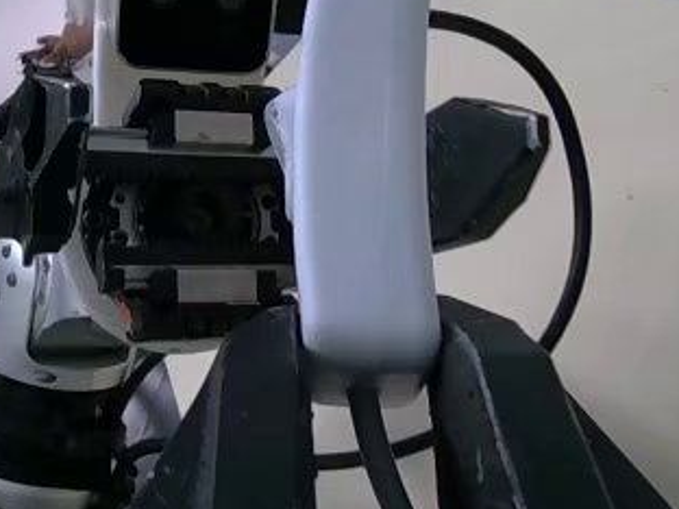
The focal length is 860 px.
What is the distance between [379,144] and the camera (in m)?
0.094

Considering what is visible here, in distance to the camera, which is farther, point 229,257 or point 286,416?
point 229,257

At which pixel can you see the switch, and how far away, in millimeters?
(371, 146), 94 millimeters

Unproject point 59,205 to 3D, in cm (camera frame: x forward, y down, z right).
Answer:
(20.9, -1.2, -6.9)

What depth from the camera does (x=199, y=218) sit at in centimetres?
19.3

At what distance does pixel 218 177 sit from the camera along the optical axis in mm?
194

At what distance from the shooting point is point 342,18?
0.099m

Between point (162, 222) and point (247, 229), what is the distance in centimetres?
1.9

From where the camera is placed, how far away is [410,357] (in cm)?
8.8

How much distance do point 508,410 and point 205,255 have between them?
12.5cm

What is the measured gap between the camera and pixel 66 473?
1.109 ft

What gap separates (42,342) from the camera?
312 mm

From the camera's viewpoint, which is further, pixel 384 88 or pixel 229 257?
pixel 229 257

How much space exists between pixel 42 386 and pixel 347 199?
0.268m

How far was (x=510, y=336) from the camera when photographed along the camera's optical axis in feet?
0.276

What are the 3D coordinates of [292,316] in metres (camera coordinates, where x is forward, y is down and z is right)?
(0.091, 0.007, -0.005)

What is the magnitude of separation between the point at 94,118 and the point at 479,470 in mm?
163

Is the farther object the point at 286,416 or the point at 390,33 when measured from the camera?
the point at 390,33
